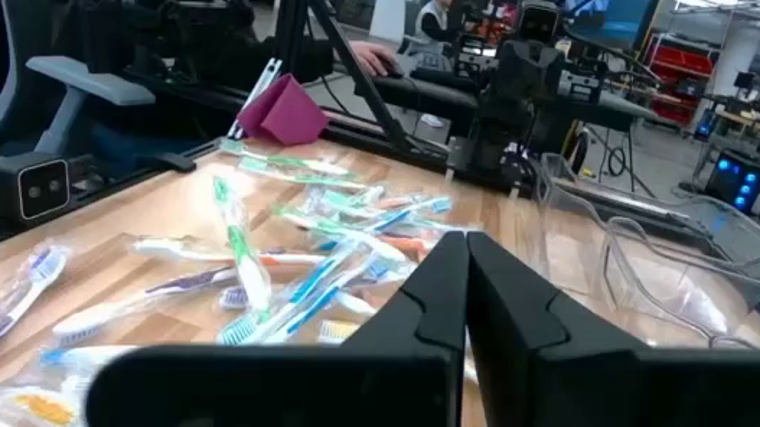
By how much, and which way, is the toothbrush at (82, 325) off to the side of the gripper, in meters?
0.223 m left.
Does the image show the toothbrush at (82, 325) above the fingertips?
No.
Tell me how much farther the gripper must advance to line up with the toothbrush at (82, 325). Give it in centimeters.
About 14.2 cm.
